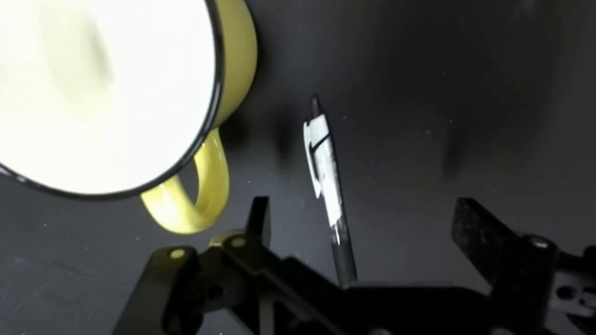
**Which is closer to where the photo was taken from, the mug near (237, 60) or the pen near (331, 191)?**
the mug

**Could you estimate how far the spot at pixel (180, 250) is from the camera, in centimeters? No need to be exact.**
11 cm

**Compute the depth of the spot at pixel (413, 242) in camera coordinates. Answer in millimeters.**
213 mm

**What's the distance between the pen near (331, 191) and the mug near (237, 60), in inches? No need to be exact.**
4 in

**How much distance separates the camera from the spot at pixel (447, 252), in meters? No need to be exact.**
0.21 m

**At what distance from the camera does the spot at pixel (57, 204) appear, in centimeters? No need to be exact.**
22 cm

